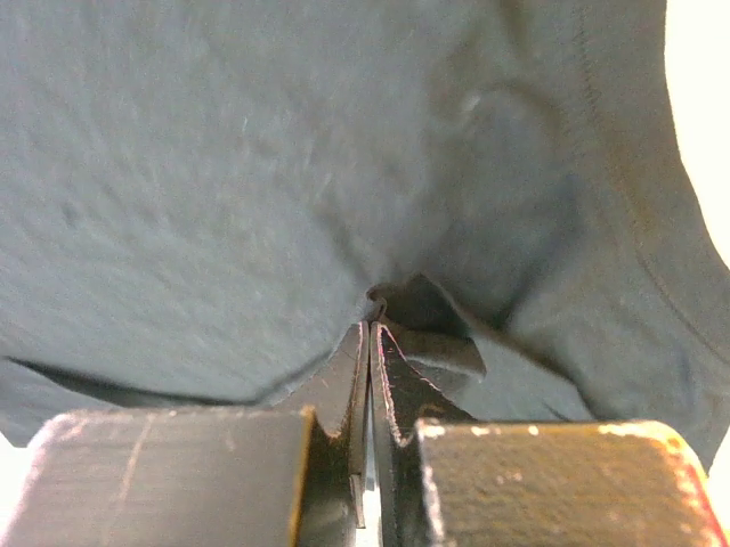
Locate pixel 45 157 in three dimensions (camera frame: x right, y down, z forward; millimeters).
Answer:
(-165, -62, 222)

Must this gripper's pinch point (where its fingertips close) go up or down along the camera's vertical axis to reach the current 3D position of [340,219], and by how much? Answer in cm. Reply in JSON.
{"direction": "up", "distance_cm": 4.3}

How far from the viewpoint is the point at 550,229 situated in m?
0.160

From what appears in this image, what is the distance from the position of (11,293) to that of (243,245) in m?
0.226

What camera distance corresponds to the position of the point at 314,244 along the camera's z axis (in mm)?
200

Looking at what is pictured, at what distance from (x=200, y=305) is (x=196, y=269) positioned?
2.8cm

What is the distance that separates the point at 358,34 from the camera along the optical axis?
5.56 inches

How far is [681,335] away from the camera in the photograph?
0.548ft

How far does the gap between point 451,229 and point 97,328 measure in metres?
0.266

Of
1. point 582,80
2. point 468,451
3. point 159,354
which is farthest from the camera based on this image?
point 159,354

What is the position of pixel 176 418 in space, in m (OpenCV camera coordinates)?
(-0.015, 0.011, 0.034)

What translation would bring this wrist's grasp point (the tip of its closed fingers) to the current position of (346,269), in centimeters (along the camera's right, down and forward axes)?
(-1.1, -2.3, 5.2)

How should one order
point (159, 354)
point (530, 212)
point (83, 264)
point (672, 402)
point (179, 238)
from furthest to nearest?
1. point (159, 354)
2. point (83, 264)
3. point (179, 238)
4. point (672, 402)
5. point (530, 212)

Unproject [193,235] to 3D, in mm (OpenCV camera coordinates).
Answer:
(-90, -22, 221)

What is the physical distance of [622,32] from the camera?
0.393 ft

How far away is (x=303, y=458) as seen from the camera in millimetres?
39

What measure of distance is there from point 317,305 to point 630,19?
164mm

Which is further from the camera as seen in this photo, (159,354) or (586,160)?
(159,354)

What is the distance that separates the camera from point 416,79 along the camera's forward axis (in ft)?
0.472

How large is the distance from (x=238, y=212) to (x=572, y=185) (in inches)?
5.44

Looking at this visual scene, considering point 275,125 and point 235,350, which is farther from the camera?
point 235,350

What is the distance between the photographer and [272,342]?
0.828ft

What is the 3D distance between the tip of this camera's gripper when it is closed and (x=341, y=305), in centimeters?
7.0

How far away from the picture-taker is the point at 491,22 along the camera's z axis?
0.128m

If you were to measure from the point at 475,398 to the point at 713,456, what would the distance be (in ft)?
0.347

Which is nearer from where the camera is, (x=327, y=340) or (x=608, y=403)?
(x=608, y=403)

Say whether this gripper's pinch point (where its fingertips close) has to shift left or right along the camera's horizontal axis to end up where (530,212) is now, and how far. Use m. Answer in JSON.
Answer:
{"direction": "right", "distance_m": 0.057}
